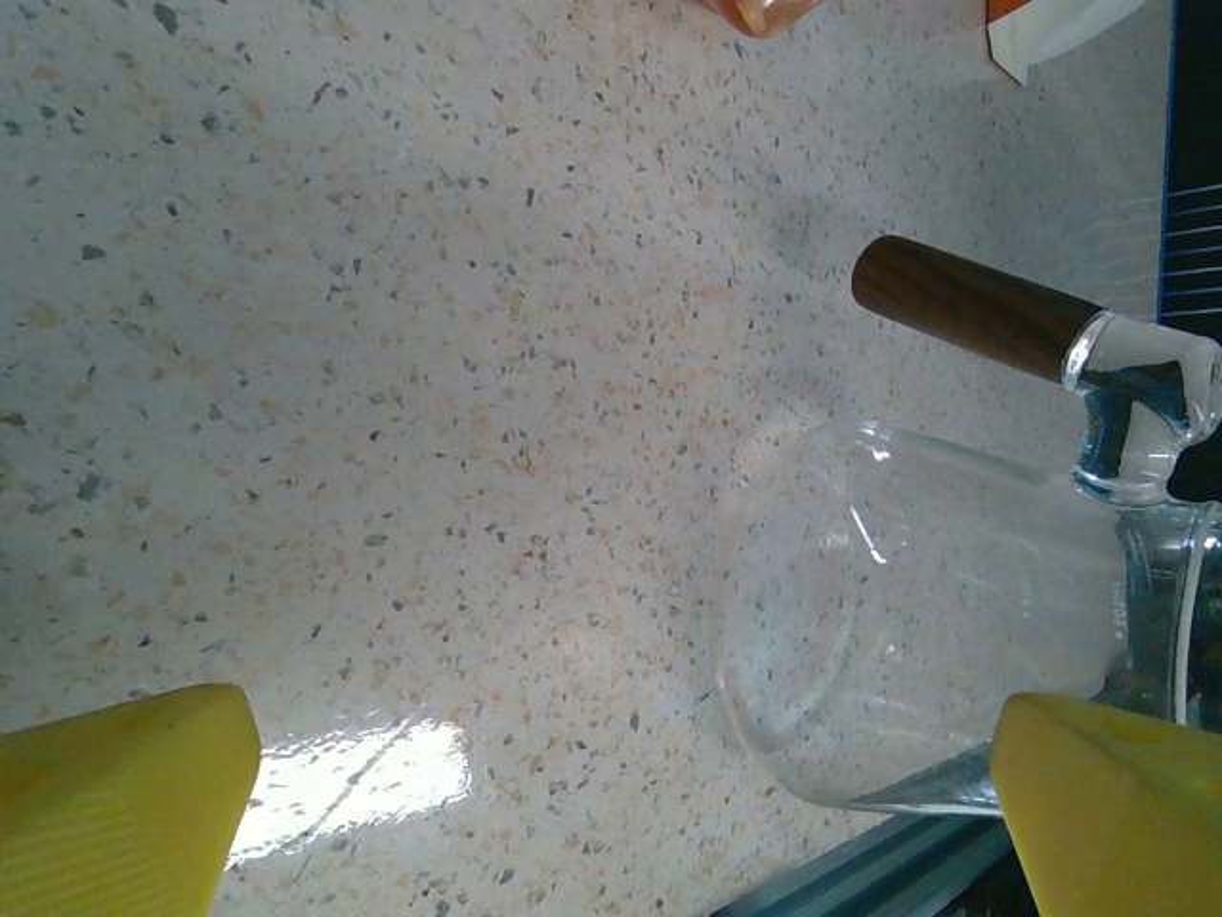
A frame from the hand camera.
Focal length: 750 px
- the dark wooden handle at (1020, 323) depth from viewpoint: 18.0 centimetres
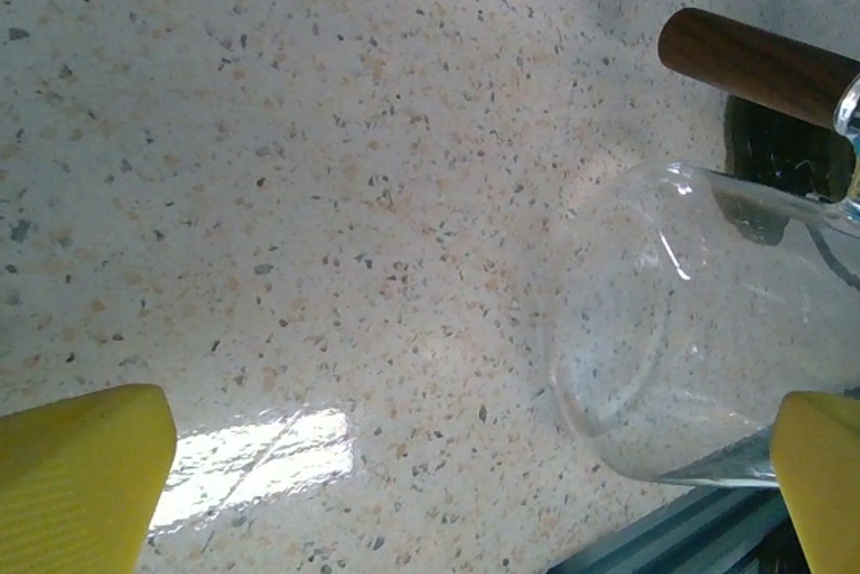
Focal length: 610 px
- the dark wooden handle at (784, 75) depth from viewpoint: 17.8 centimetres
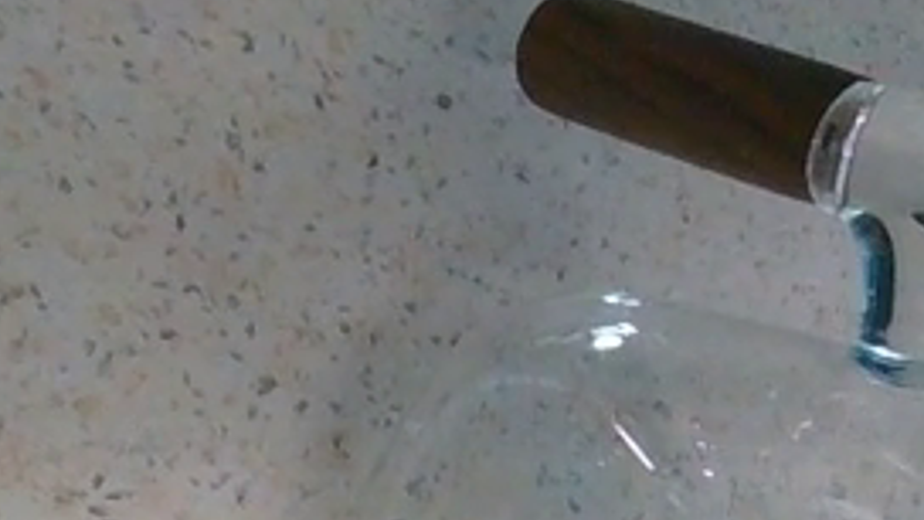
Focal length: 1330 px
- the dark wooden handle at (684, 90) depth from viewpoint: 20.5 centimetres
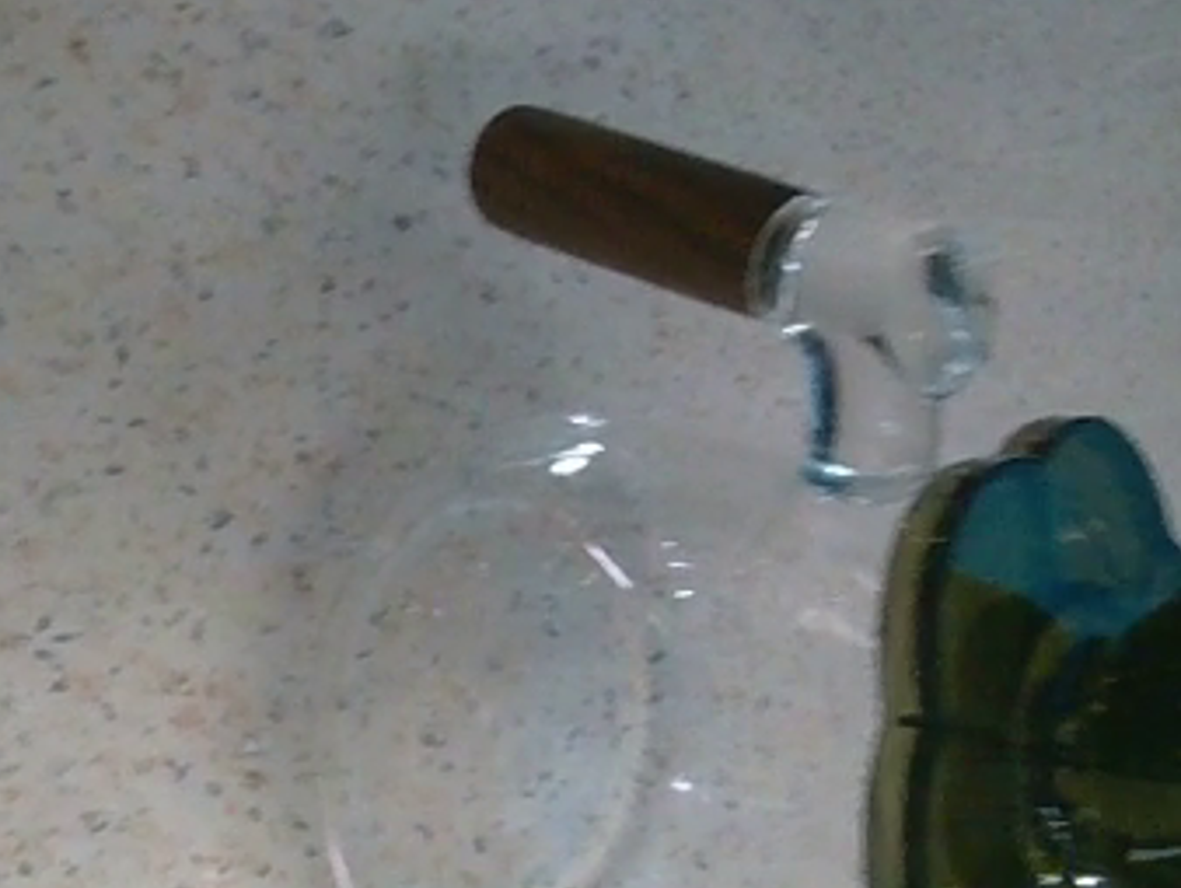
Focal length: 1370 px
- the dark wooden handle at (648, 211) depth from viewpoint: 20.5 centimetres
